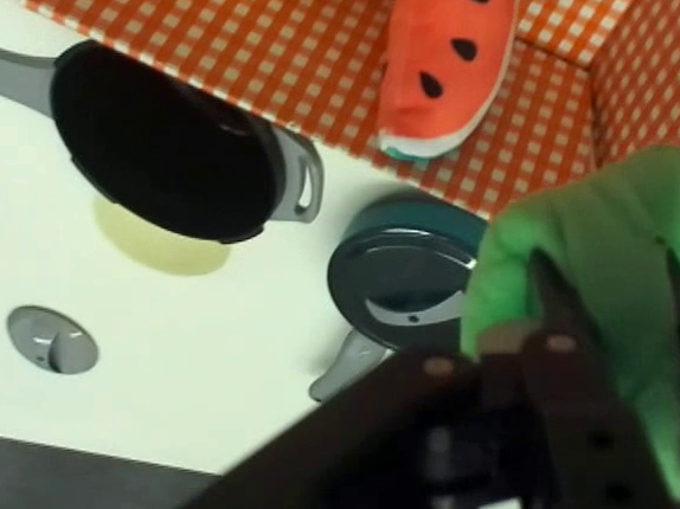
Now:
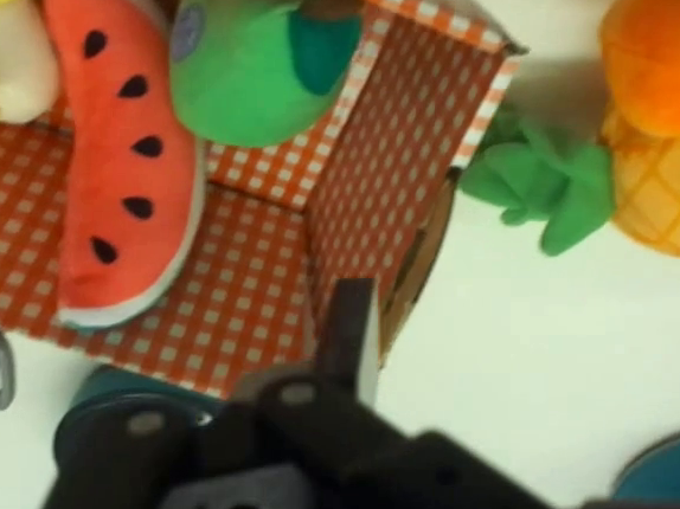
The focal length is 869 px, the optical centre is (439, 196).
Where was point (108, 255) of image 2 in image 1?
[434, 90]
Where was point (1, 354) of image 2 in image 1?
[314, 170]
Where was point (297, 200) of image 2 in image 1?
[584, 56]
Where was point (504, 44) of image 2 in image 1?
out of view
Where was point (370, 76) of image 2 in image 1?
out of view
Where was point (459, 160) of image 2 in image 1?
out of view
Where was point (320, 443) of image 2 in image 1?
on the gripper
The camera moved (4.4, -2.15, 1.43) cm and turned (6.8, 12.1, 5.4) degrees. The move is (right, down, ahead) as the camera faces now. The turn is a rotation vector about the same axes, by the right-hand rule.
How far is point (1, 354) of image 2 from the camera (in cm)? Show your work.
Match in image 1: (314, 170)
Lens distortion: small
With the camera's turn undone = (314, 170) rotated by (-6.8, -12.1, -5.4) degrees = (120, 297)
Disparity in x = 120 − 1 = 119 px
Pixels from centre = 120 − 439 = -319 px
Depth = (focal length × move right − pixels from centre × move ahead) / disparity = (869 × 4.4 − (-319) × 1.43) / 119 = (3823.6 − (-456.17)) / 119 = 4279.77 / 119 = 36.0 cm
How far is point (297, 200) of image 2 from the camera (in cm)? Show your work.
Match in image 1: (584, 56)
Lens distortion: small
With the camera's turn undone = (584, 56) rotated by (-6.8, -12.1, -5.4) degrees = (390, 157)
Disparity in x = 390 − 297 = 93 px
Pixels from centre = 390 − 439 = -49 px
Depth = (focal length × move right − pixels from centre × move ahead) / disparity = (869 × 4.4 − (-49) × 1.43) / 93 = (3823.6 − (-70.07)) / 93 = 3893.67 / 93 = 41.9 cm
